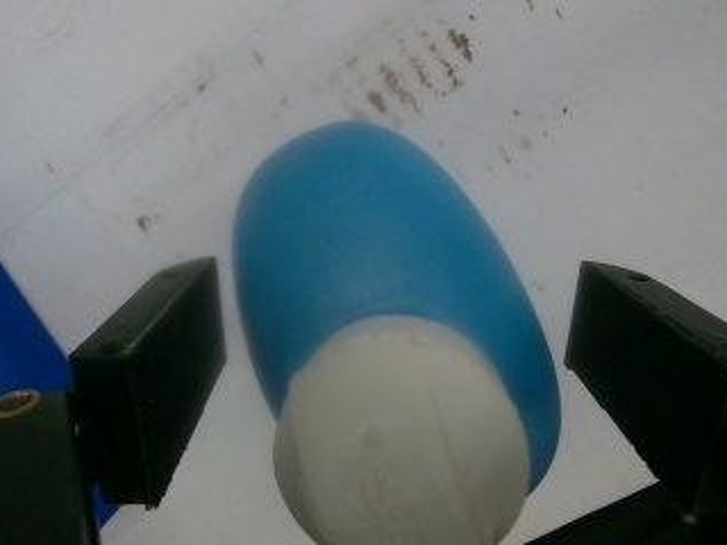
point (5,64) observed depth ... 24.4 cm
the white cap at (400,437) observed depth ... 4.6 cm
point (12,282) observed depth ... 26.3 cm
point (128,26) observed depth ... 23.6 cm
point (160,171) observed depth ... 24.8 cm
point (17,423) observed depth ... 6.2 cm
